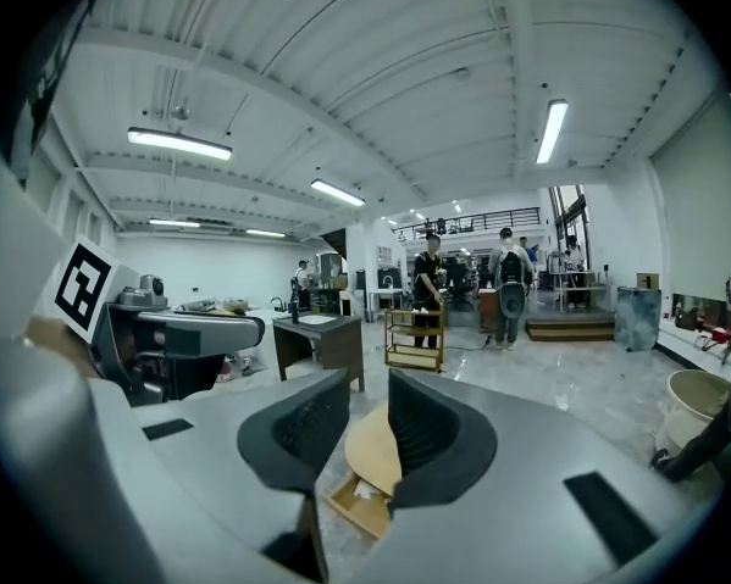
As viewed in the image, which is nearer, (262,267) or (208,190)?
(208,190)

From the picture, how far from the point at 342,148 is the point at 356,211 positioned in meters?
2.517

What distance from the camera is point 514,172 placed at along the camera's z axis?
222.1cm

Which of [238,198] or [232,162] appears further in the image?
[238,198]

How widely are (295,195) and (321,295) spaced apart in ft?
9.046

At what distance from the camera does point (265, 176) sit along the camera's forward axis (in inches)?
98.68

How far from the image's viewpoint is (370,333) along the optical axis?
11.870 feet

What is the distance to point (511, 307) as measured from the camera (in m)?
2.024

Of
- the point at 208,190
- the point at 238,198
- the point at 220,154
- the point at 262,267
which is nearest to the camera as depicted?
the point at 220,154

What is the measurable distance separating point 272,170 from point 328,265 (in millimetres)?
3235

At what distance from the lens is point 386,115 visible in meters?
1.483

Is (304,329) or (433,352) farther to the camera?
(433,352)

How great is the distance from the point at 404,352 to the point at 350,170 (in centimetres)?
285.3

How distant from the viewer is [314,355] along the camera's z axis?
201.7 cm

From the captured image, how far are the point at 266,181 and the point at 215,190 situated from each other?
110.0cm

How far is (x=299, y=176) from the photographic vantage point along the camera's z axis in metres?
2.659

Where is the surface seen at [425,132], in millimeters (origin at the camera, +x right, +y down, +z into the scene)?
(721, -1939, 1721)

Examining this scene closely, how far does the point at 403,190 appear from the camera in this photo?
334.2 centimetres

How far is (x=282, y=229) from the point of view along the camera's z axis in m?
4.666

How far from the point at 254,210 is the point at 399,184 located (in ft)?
11.022

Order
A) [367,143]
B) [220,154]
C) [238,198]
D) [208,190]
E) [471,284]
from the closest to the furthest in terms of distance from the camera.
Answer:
[220,154] → [367,143] → [208,190] → [238,198] → [471,284]

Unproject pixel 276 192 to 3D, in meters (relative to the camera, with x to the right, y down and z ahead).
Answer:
(-1.630, -1.794, 2.891)

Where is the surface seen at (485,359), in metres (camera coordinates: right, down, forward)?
(1.497, 0.866, 2.018)
